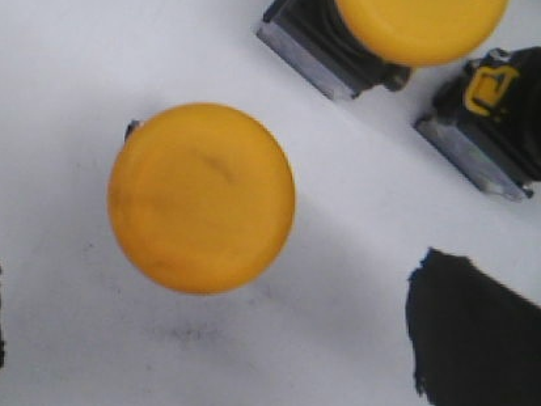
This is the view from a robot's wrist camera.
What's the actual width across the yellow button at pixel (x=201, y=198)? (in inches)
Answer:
~1.5 in
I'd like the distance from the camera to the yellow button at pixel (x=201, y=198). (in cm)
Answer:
~12.8 cm
